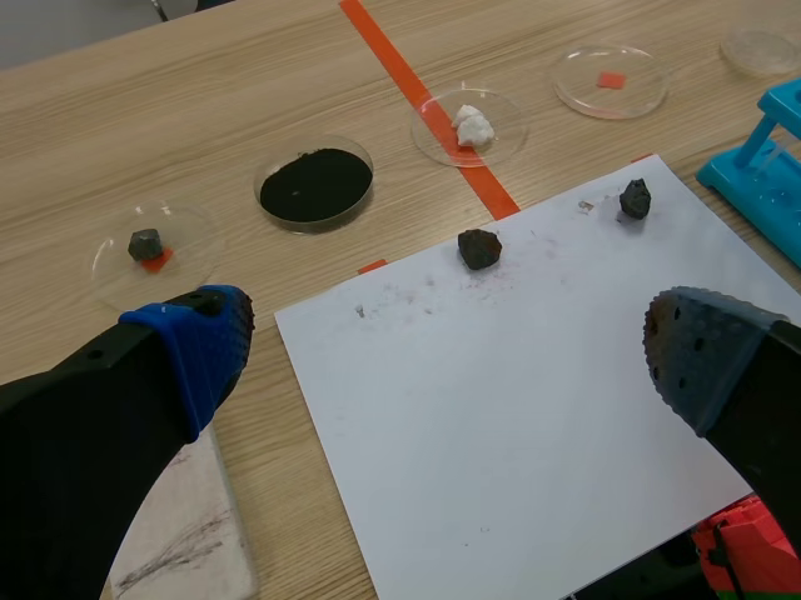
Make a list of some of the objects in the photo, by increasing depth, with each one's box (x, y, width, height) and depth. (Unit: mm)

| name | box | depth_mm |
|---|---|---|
| red plastic object | [692, 496, 109, 98] | 204 |
| white paper sheet | [277, 158, 524, 442] | 265 |
| dark rock | [458, 230, 44, 40] | 311 |
| dark rock | [620, 179, 31, 41] | 319 |
| dark rock | [128, 229, 36, 32] | 324 |
| clear petri dish | [91, 201, 132, 110] | 333 |
| red plastic object | [140, 248, 34, 26] | 338 |
| petri dish with black powder | [254, 135, 119, 97] | 363 |
| white rock | [457, 114, 37, 34] | 367 |
| white rock | [452, 105, 31, 24] | 377 |
| clear petri dish | [412, 84, 115, 84] | 386 |
| clear petri dish | [551, 45, 117, 74] | 404 |
| red plastic object | [597, 71, 30, 19] | 404 |
| clear petri dish | [721, 29, 80, 46] | 408 |

